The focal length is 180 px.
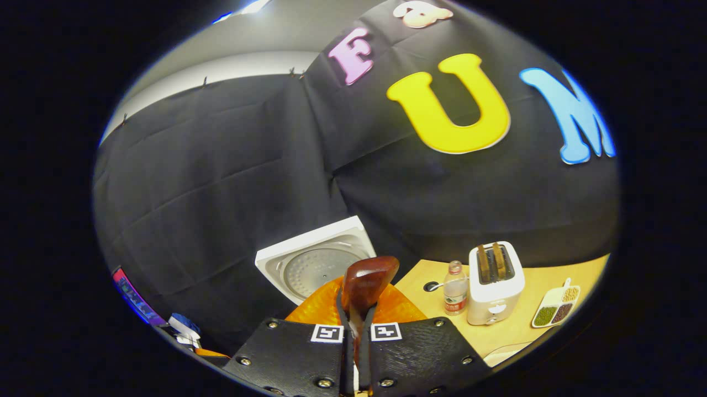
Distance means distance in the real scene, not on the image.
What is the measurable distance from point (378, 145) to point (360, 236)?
0.412m

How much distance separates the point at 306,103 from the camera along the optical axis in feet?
2.717

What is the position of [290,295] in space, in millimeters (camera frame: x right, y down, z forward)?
(-146, 239, 327)

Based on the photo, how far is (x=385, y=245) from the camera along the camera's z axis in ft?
2.458

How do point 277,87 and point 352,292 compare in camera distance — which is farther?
point 277,87

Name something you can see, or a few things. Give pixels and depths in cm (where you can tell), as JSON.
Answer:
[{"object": "wooden table", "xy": [513, 331]}, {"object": "white toaster", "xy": [494, 281], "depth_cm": 24.4}, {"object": "spoon handle", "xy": [365, 284], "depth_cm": 8.4}, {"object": "cooker lid", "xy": [317, 262], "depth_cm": 32.4}, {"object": "small bottle", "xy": [455, 286], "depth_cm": 30.9}]

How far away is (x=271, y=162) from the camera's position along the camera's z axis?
2.560ft

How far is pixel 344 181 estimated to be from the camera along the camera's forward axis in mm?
814

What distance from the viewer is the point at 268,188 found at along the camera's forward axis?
30.39 inches

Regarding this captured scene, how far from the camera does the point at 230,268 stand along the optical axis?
69.7 centimetres

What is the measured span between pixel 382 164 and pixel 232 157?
2.369ft

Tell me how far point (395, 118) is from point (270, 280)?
602mm

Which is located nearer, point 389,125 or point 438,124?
point 438,124

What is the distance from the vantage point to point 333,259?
328mm

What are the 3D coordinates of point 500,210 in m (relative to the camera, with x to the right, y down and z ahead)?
(0.394, 0.026, 0.362)

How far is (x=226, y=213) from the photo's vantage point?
2.293 ft

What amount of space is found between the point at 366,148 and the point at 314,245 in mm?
470

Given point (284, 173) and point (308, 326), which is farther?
point (284, 173)
